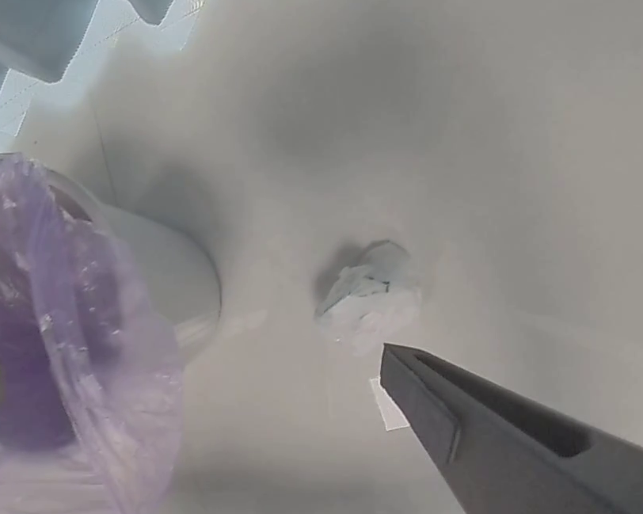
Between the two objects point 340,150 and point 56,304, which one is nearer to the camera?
point 56,304

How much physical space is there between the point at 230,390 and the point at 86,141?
399 millimetres

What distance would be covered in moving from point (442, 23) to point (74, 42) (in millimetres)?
511

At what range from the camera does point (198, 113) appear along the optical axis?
49.1 centimetres

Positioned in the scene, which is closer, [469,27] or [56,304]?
[56,304]

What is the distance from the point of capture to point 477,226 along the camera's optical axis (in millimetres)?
454

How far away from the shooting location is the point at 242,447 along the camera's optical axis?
1.553 ft

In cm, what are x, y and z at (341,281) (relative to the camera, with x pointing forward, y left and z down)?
(40.0, -1.9, 2.3)

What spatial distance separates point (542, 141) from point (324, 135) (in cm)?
25.0

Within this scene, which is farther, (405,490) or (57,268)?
(405,490)

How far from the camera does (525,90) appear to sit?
1.475 feet

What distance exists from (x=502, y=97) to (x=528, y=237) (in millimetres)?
157

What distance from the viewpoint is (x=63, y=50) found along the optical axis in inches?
17.78

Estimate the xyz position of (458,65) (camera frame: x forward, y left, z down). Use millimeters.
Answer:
(457, -171, -214)

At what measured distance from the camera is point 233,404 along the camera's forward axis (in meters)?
0.476

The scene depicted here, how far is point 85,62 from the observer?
516mm

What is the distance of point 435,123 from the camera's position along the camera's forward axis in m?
0.460

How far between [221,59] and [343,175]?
0.227 metres

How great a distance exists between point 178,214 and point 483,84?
15.72 inches

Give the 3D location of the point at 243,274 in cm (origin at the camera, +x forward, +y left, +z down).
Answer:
(48.0, 8.9, 2.1)

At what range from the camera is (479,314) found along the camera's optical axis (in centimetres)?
45.2
